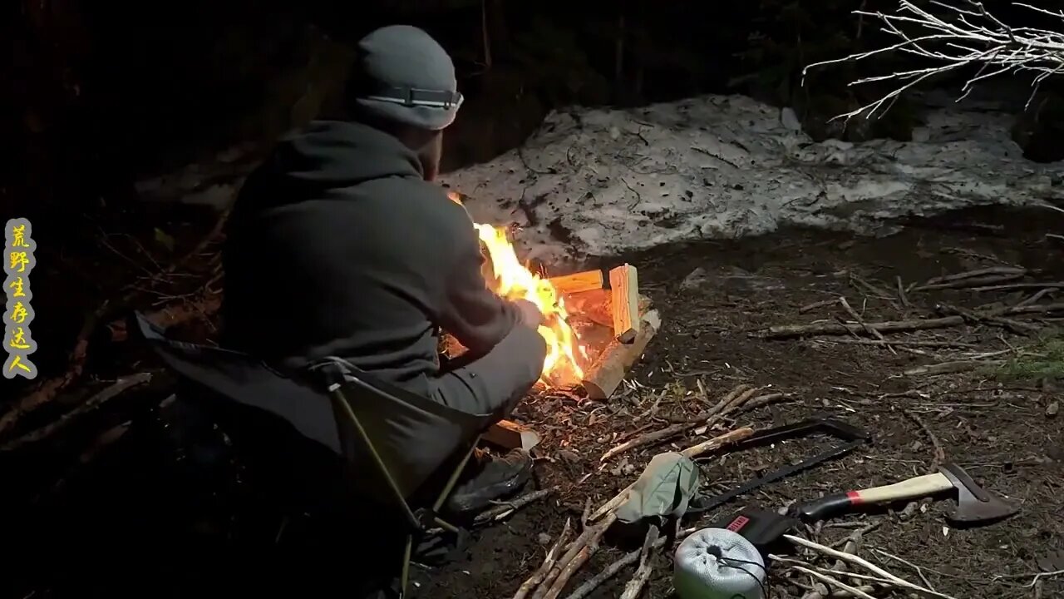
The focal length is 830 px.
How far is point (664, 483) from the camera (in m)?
3.477
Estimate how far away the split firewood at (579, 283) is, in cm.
525.0
